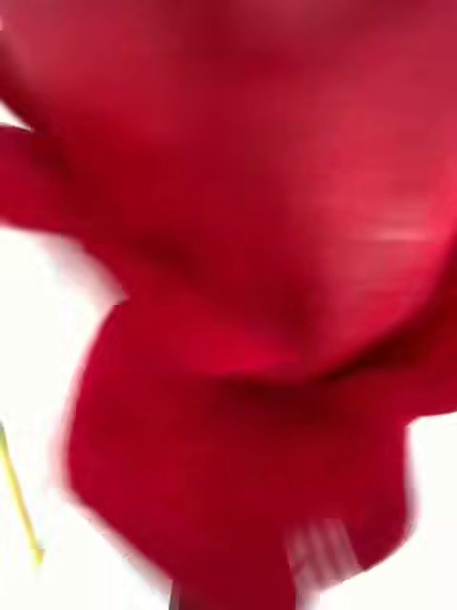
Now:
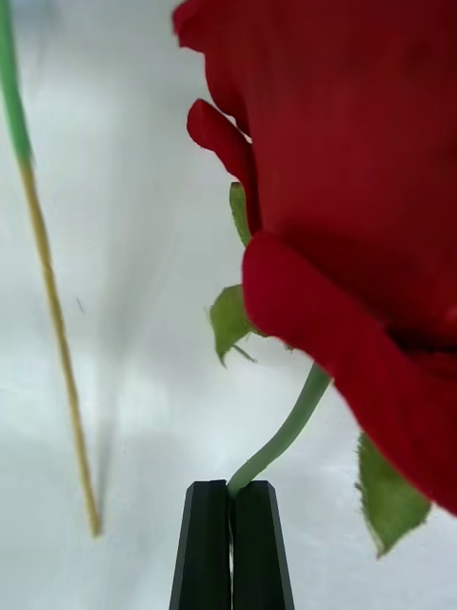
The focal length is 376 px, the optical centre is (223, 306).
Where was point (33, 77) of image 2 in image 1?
out of view
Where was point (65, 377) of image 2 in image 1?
out of view
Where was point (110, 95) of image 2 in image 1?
out of view
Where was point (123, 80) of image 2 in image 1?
out of view
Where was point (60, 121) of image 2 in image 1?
out of view
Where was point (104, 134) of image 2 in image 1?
out of view
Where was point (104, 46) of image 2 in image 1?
out of view
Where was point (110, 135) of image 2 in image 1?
out of view
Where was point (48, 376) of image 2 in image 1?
out of view
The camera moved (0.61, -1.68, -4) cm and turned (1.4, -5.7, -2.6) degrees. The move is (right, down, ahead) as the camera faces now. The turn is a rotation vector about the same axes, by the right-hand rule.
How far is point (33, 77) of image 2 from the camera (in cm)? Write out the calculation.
Same point in image 1: out of view, so can't triangulate
Estimated depth ≈ 11.7 cm
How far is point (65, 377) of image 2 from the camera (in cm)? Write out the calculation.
Same point in image 1: out of view, so can't triangulate
Estimated depth ≈ 13.5 cm
